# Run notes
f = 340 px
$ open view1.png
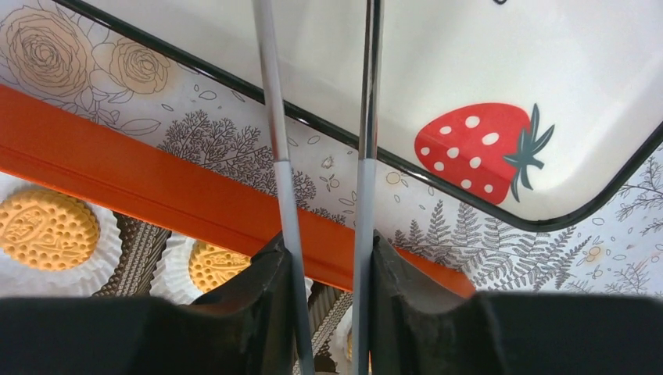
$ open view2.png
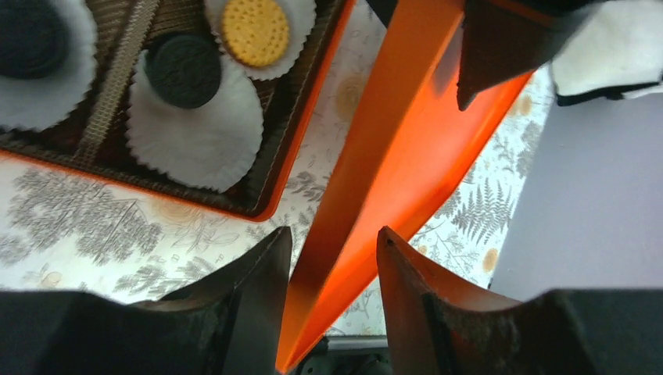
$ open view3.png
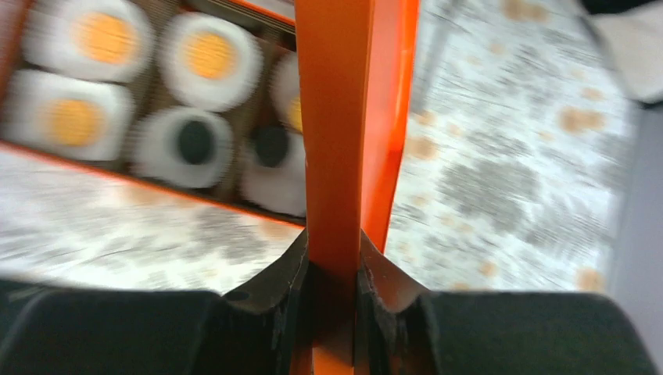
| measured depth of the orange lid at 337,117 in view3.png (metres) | 0.08 |
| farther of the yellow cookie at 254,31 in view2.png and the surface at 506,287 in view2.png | surface at 506,287 in view2.png |
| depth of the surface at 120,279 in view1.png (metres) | 0.20 |
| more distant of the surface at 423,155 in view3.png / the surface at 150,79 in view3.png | surface at 423,155 in view3.png |
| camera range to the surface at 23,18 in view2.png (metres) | 0.17 |
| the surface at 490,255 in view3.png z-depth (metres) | 0.46 |
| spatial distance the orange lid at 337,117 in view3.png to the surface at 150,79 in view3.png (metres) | 0.35 |
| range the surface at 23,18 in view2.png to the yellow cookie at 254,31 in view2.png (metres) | 0.12 |
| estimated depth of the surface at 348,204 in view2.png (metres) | 0.12 |
